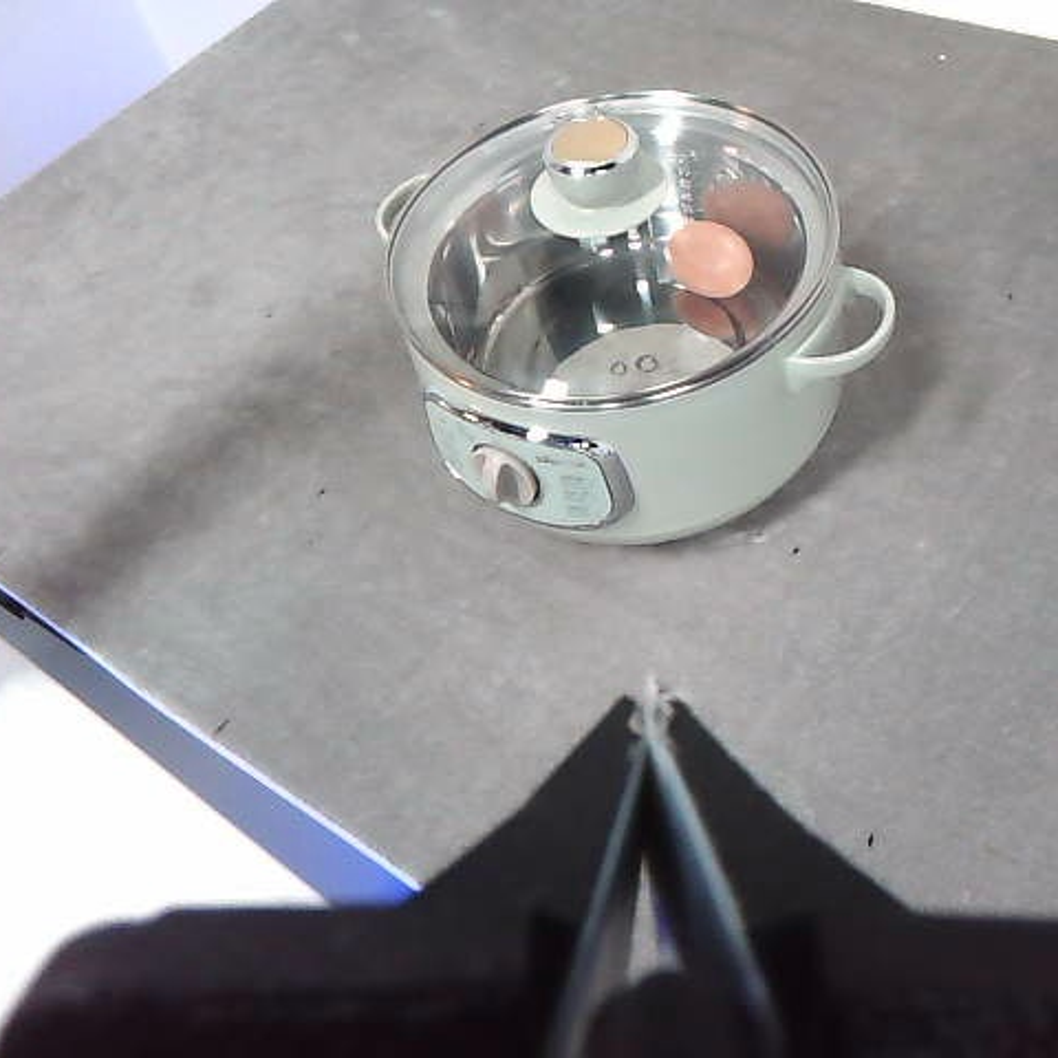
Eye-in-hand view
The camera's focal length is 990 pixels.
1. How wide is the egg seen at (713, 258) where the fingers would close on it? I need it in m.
0.05 meters.
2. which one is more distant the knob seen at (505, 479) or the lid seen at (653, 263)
The lid.
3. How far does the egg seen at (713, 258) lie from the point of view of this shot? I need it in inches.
23 inches.
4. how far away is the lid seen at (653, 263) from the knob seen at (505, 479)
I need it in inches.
7 inches.
